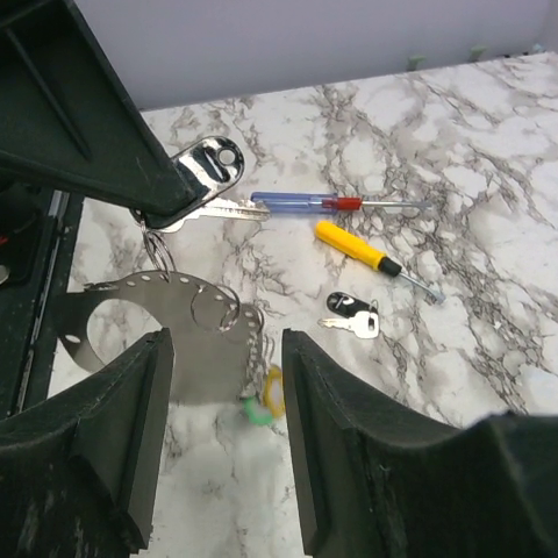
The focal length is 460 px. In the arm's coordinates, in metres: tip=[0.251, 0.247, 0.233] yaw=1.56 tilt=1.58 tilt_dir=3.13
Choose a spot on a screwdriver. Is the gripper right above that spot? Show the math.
Screwdriver: at (328, 233)
Going straight down, the gripper lands at: (259, 518)
Offset right in the picture ≈ 0.079 m
Offset up in the picture ≈ 0.263 m
Picture right, in the arm's axes = (cos(yaw), sin(yaw)) = (cos(1.56), sin(1.56)) = (0.011, 1.000)
Picture up, in the arm's axes = (-sin(yaw), cos(yaw)) = (-1.000, 0.011)
Move = offset right × picture right + offset up × picture up = 0.079 × (0.011, 1.000) + 0.263 × (-1.000, 0.011) = (-0.262, 0.082) m
New position = tip + move = (0.251, 0.247) + (-0.262, 0.082) = (-0.011, 0.329) m
Length of the move = √((-0.262)² + 0.082²) = 0.275 m
Lined up (within 0.02 m)? 0.275 ≥ 0.02, so no
